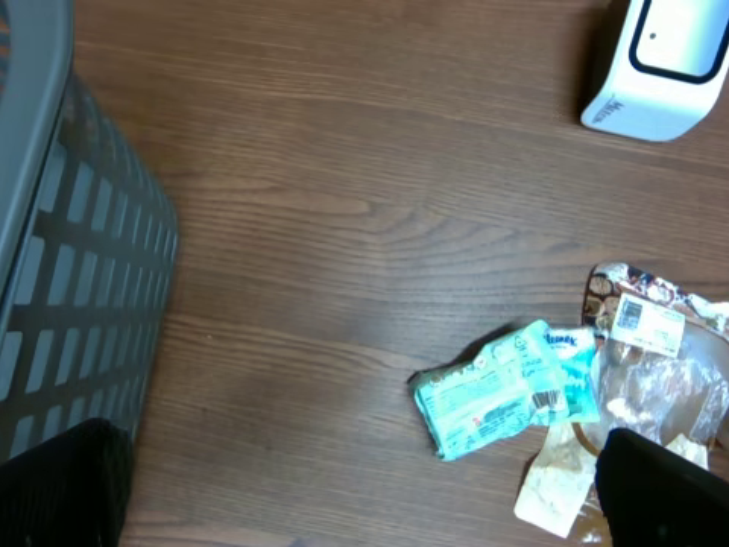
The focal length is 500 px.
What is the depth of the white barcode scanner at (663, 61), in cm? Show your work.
Physical span ≈ 8.7 cm
Edges: (616, 45), (722, 82)
Apparent span = sqrt((722 - 616)^2 + (82 - 45)^2) = 112 px
Depth = focal length * physical span / apparent span = 500 * 8.7 / 112 = 38.8 cm
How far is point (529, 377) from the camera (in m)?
0.382
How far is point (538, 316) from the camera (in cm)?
42.3
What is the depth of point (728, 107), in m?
0.448
